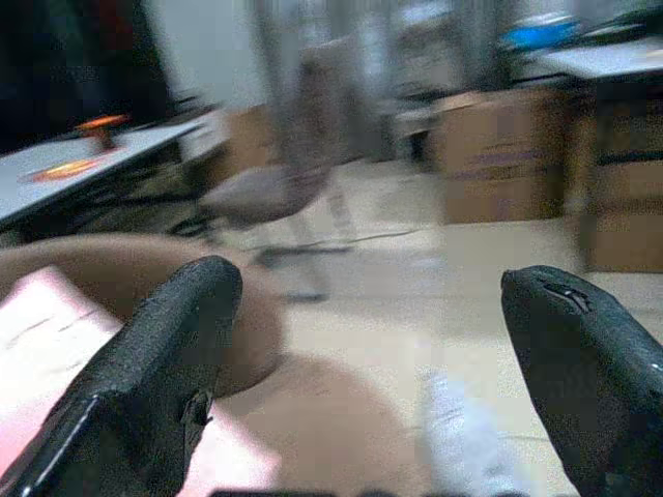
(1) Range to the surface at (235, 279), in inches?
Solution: About 4.0 in.
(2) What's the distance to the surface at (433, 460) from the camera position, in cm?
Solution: It's 59.1 cm away.
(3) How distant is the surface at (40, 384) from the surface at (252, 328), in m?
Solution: roughly 0.347 m
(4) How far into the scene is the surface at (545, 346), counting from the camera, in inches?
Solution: Looks like 3.2 in.
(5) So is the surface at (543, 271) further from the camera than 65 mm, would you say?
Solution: Yes
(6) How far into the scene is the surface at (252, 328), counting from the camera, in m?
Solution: The camera is 0.695 m from the surface at (252, 328).
